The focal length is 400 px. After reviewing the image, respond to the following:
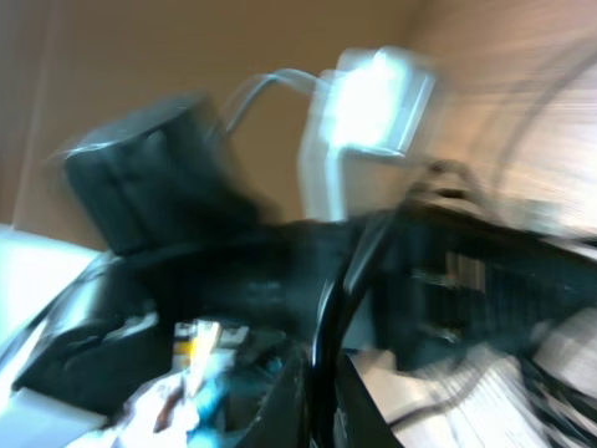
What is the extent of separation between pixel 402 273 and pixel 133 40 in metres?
0.761

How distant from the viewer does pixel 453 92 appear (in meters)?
0.599

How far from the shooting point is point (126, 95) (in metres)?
0.772

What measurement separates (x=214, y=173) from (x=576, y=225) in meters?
0.347

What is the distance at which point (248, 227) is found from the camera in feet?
0.691

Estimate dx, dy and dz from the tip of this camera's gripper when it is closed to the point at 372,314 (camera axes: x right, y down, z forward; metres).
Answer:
(0.025, 0.002, 0.068)

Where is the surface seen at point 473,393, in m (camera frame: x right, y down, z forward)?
(0.188, 0.182, 0.420)

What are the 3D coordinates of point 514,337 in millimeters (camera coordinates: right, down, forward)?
(84, 44, 151)

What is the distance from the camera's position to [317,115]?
32.78 inches

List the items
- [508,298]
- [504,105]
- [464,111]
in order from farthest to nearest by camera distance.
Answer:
[464,111] → [504,105] → [508,298]

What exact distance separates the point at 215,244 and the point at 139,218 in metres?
0.037

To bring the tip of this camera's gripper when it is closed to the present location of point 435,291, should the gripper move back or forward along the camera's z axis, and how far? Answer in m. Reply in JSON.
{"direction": "forward", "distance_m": 0.061}

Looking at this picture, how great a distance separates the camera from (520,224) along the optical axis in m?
0.421

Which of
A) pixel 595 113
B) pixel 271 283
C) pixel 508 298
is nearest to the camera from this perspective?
pixel 508 298

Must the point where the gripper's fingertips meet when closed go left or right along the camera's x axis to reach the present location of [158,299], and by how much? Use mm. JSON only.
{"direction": "left", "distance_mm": 76}

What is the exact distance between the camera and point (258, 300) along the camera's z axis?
7.75 inches

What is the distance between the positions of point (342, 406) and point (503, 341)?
0.371 ft

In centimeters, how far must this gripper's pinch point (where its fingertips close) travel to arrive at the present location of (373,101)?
11.0

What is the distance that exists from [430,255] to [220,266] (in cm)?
10.5

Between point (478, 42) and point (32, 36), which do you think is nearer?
point (478, 42)

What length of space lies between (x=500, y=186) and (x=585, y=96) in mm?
123

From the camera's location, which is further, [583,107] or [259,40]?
[259,40]

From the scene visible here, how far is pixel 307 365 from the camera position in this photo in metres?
0.084

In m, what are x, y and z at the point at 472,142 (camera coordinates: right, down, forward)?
(0.235, -0.110, 0.530)

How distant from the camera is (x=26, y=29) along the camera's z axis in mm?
713

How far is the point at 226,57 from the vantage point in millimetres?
774

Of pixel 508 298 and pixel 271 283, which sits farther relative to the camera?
pixel 271 283
